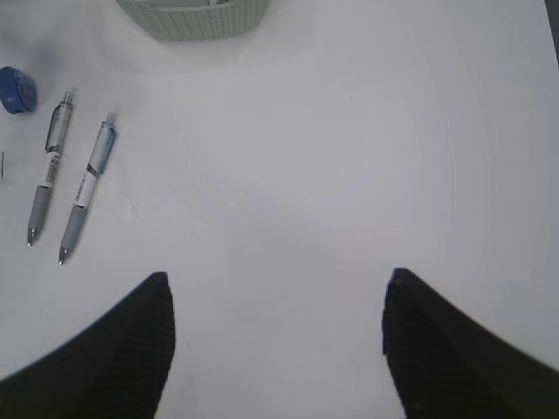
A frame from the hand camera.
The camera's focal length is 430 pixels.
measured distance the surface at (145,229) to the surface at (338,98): 23.2 cm
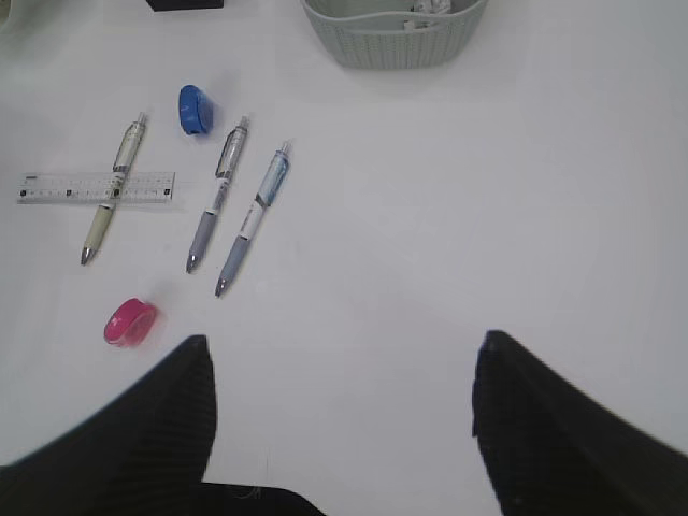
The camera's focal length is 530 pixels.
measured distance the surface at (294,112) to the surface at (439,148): 13.7 cm
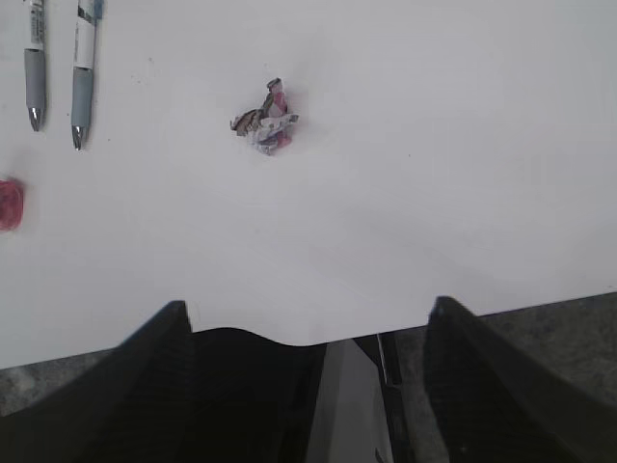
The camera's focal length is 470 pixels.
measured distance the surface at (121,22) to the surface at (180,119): 7.7 cm
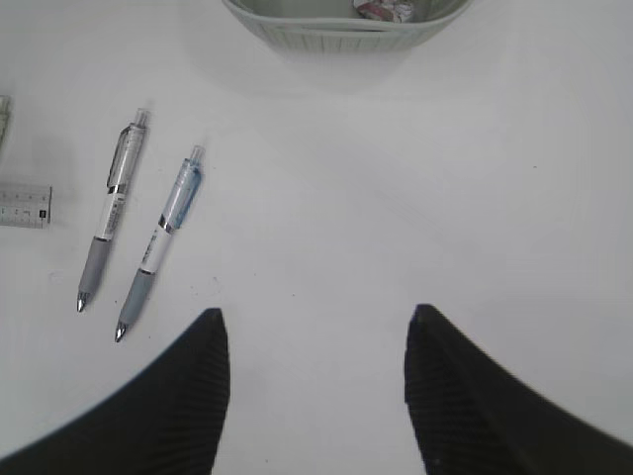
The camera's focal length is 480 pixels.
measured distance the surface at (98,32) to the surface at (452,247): 29.6 cm
